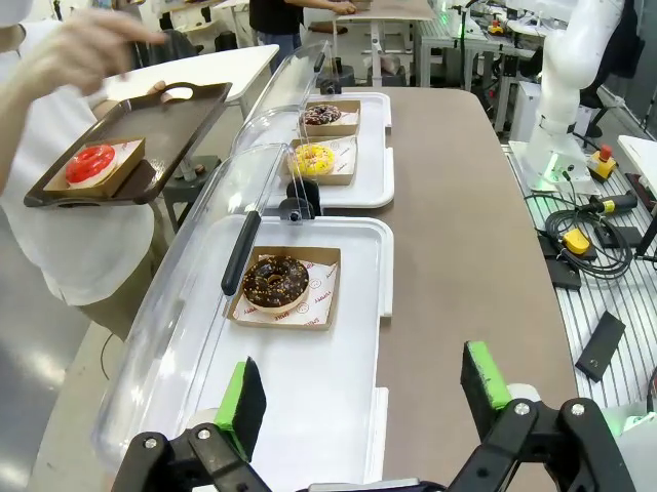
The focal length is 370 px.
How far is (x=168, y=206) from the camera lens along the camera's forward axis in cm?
176.1

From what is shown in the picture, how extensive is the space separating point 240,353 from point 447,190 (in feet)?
1.521

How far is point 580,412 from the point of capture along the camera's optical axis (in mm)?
87

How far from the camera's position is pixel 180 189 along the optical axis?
1581mm

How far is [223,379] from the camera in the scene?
444mm

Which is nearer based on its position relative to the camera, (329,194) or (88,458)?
(329,194)

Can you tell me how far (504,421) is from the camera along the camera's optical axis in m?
0.091

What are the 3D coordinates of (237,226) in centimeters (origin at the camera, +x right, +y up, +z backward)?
(-8.7, 2.4, -35.5)

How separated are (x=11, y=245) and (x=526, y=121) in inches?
141.16

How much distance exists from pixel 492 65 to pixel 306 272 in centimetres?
241.6

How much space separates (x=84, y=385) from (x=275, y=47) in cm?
167.6

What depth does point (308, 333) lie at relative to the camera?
482mm

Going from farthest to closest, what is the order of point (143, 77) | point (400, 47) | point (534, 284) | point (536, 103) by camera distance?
1. point (400, 47)
2. point (536, 103)
3. point (143, 77)
4. point (534, 284)

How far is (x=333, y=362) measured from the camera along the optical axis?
0.450m

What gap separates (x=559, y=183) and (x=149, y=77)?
5.133ft

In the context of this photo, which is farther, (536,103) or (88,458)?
(536,103)

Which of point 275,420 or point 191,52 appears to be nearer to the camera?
point 275,420

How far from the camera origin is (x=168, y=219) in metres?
1.809

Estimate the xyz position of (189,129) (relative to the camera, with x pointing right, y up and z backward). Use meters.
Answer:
(-0.230, 0.203, -0.573)

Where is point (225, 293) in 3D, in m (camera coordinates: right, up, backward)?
(-0.083, -0.035, -0.297)

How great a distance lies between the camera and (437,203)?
0.640 meters

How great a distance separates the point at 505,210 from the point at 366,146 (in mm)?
320

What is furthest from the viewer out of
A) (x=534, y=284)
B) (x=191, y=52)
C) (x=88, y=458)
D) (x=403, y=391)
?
(x=191, y=52)
